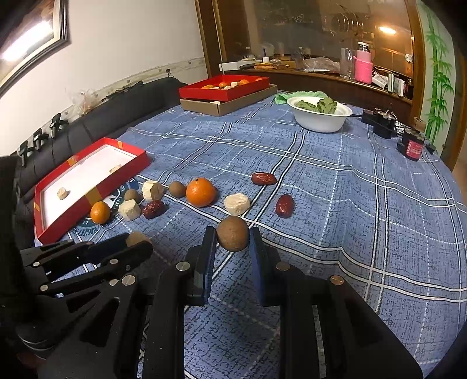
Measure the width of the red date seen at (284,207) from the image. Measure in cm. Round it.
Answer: 2 centimeters.
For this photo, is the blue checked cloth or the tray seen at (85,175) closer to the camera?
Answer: The blue checked cloth.
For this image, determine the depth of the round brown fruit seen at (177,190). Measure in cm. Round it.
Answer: 22 centimeters.
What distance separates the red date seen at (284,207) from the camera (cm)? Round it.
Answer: 18 centimeters.
